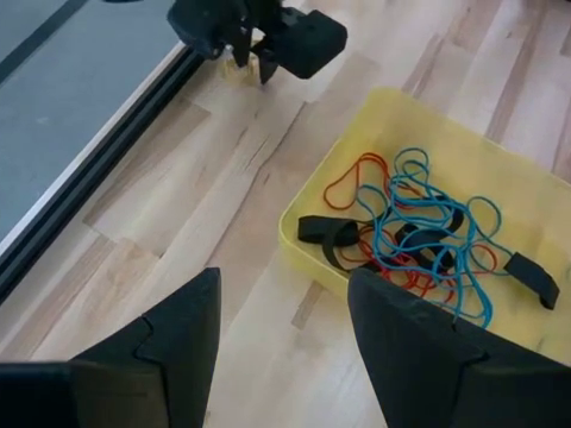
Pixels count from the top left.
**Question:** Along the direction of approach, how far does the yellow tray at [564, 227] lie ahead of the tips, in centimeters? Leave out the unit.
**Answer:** 25.3

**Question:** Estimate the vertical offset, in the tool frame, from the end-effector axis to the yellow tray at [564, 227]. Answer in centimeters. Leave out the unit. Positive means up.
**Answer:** -8.2

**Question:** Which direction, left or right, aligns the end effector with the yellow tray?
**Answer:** right

